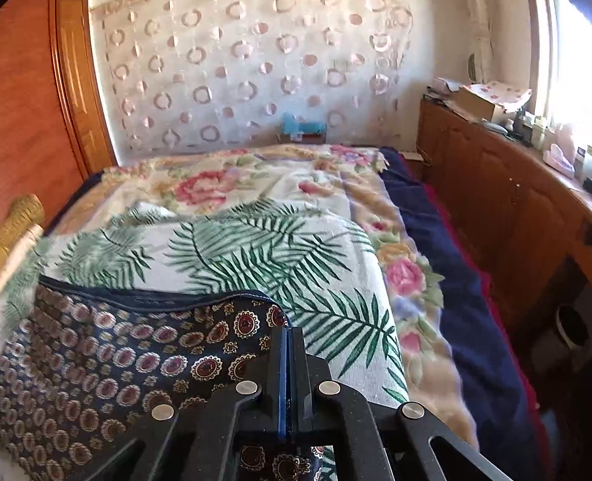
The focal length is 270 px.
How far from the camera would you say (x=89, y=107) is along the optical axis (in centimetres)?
96.5

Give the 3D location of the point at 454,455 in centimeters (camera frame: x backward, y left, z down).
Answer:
(-4.9, -4.6, 5.8)

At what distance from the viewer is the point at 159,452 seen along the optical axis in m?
0.048

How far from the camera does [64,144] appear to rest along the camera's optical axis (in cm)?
83.6

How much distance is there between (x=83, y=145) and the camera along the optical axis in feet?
3.181

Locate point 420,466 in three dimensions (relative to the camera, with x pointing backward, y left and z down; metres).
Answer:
(-0.046, -0.033, 0.055)

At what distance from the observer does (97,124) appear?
41.85 inches

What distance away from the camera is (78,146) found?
0.934 m

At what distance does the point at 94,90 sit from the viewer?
981 millimetres

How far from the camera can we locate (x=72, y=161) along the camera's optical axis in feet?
2.968

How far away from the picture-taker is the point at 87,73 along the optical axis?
2.906ft
